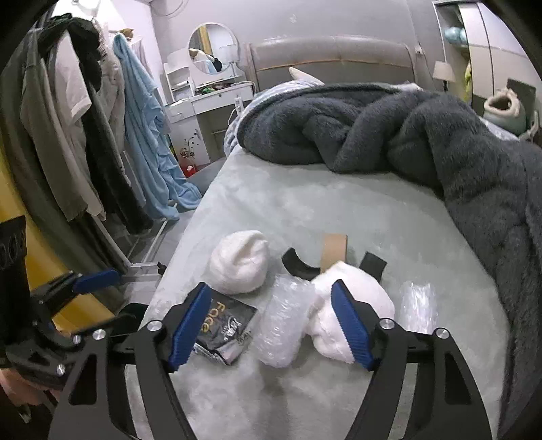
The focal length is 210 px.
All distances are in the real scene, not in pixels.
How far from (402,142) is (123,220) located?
0.84 metres

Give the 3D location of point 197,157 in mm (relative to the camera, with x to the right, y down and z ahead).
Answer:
(-621, -609, 1648)

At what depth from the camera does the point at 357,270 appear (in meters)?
0.14

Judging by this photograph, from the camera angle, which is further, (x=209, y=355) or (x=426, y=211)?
(x=426, y=211)

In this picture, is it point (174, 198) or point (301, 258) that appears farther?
point (174, 198)

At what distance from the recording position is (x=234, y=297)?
199mm

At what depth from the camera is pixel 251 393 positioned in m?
0.12

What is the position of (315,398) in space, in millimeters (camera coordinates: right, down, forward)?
(33, 124, 110)

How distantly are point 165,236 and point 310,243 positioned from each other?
1.09 meters

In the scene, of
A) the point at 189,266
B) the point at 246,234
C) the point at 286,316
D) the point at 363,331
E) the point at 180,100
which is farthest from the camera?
the point at 180,100

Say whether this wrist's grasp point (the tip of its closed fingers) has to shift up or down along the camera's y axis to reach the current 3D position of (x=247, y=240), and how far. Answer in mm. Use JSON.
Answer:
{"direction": "up", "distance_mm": 25}

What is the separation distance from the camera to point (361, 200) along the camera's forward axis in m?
0.29

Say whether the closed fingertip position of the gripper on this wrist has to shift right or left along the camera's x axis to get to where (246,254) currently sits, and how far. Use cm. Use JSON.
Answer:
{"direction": "left", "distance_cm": 2.3}

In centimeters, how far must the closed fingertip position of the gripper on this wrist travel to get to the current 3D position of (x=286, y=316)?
2.5

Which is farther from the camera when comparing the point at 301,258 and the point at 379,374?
the point at 301,258

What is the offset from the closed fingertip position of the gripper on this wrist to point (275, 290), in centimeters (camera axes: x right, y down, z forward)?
(0.3, 0.8, 1.6)

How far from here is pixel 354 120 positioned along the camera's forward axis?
0.37 metres

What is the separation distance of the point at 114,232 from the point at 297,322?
101.0 centimetres

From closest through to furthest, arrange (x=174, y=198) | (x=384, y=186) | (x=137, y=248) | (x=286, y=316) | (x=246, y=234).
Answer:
(x=286, y=316), (x=246, y=234), (x=384, y=186), (x=137, y=248), (x=174, y=198)

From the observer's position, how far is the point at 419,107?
0.20m

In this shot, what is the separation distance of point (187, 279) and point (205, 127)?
1.69 m

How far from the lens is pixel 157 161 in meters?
1.06

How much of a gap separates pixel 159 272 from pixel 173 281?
0.75 meters

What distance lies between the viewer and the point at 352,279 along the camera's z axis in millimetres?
139

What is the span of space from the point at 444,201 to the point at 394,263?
183mm

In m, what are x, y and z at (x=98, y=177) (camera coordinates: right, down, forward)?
(-0.584, -0.173, 0.514)

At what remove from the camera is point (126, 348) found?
0.200 feet
